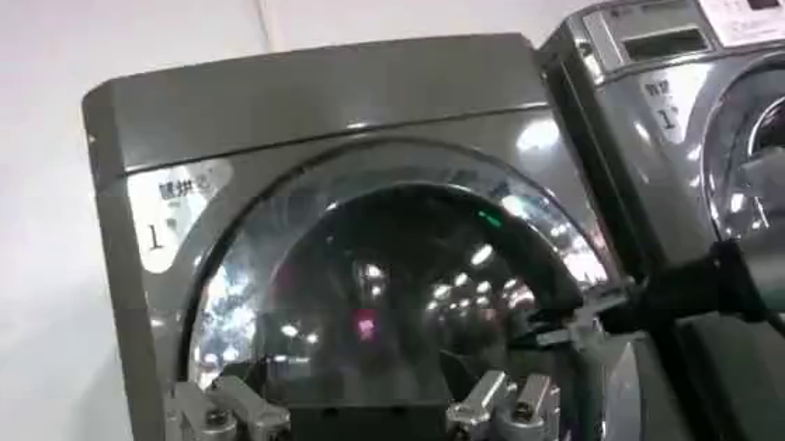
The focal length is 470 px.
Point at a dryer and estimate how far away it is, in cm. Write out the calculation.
Location: (350, 219)
Opposite edges: (116, 325), (611, 260)
Apparent size = √((611 - 116)² + (325 - 260)²) = 499 px
Physical size ≈ 56.6 cm
Distance from the camera = focal length × physical size / apparent size = 470 × 56.6 / 499 = 53.3 cm
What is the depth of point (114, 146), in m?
0.51
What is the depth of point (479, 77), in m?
0.60
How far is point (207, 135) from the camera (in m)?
0.53
